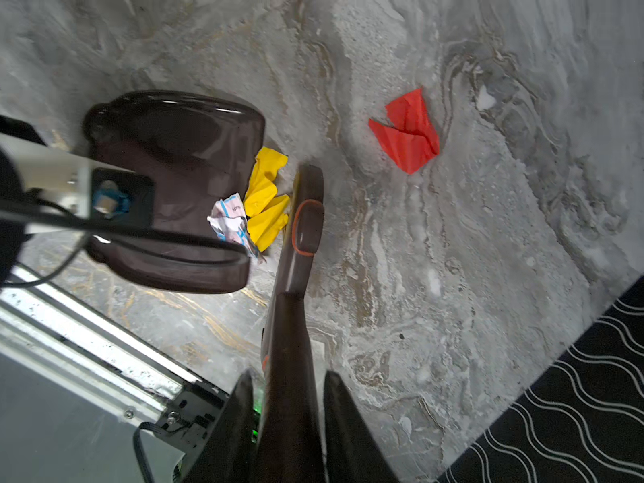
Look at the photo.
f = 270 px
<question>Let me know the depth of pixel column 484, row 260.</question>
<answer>327 millimetres.</answer>
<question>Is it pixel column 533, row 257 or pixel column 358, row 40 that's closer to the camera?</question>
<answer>Going with pixel column 358, row 40.</answer>
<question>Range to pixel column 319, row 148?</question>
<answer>Close to 260 millimetres.</answer>
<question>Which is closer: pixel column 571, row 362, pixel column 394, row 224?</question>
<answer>Pretty sure it's pixel column 394, row 224.</answer>
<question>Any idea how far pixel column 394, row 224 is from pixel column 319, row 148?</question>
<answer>About 108 millimetres apart.</answer>
